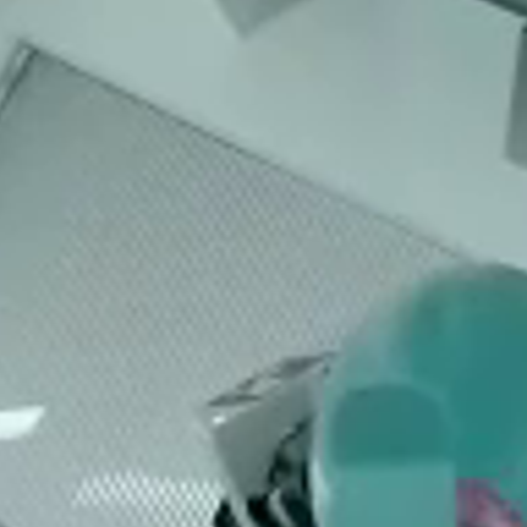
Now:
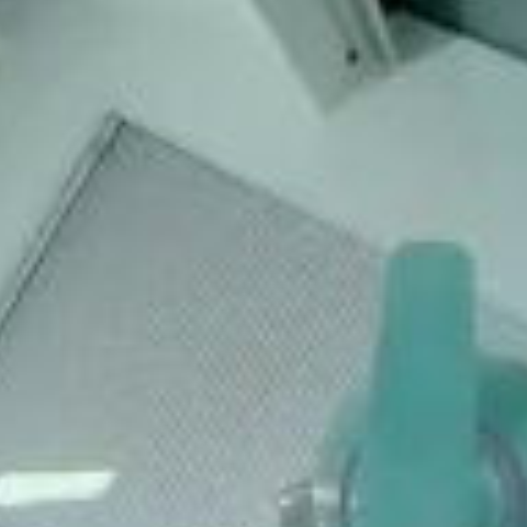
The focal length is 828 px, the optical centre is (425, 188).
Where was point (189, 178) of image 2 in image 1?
[104, 107]
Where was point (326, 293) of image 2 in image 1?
[247, 222]
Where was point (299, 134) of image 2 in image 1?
[215, 59]
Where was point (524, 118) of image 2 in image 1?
[443, 38]
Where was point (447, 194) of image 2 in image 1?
[366, 118]
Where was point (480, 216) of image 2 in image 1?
[401, 140]
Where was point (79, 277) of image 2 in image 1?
out of view
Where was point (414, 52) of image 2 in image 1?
out of view
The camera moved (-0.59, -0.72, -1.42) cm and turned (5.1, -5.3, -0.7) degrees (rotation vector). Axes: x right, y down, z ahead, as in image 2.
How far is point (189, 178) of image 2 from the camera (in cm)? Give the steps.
In image 1: (104, 107)
Lens distortion: too large to triangulate
Estimated depth ~ 211.9 cm
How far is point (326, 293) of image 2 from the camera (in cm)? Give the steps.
In image 1: (247, 222)
Lens distortion: small
Corrected for the turn = (247, 222) rotated by (-5.1, 5.3, 0.7) degrees = (324, 294)
Disparity in x = 324 - 326 = -2 px, too small to triangulate
Estimated depth ~ 199.2 cm
